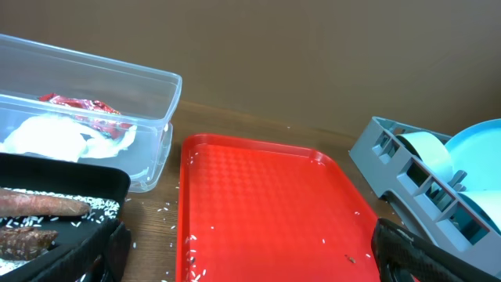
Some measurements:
What's the camera depth reading for the brown stick at <19, 204>? Roughly is fine. Tell me briefly.
=> About 24 centimetres from the camera.
What lateral offset do the fingertips have to make up to be aligned with the brown stick at <19, 204>? Roughly is fine. Tell me briefly.
=> Just about 22 centimetres left.
